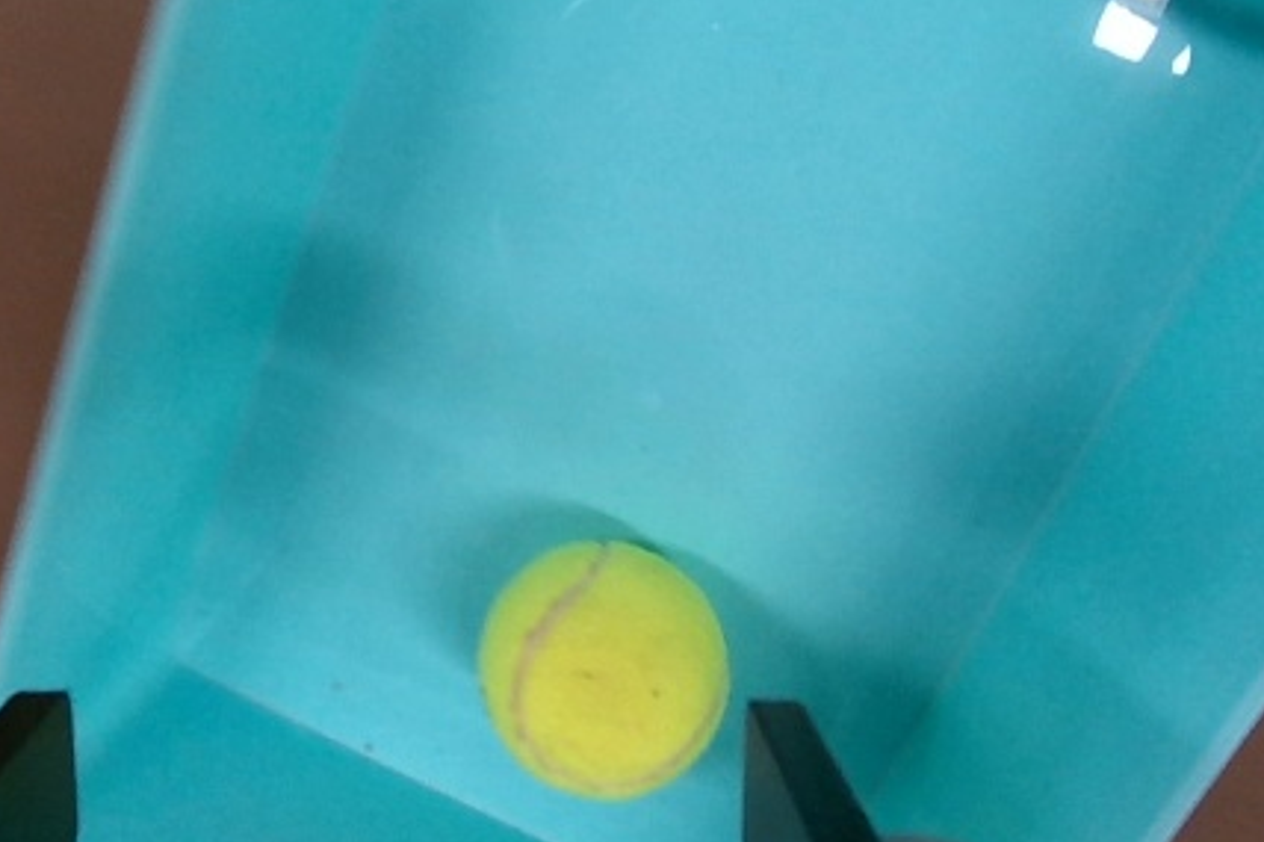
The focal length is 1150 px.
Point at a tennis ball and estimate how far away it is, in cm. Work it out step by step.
Location: (606, 666)
Edge pixels: (523, 568), (683, 769)
Span in the image = √((683 − 523)² + (769 − 568)²) = 257 px
Real span ≈ 6.6 cm
Distance from the camera = focal length × real span ÷ span in the image = 1150 × 6.6 ÷ 257 = 29.5 cm
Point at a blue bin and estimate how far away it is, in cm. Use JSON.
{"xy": [134, 217], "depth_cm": 24.6}
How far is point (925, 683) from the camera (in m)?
0.331
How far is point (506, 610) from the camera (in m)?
0.311
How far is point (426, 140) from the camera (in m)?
0.318
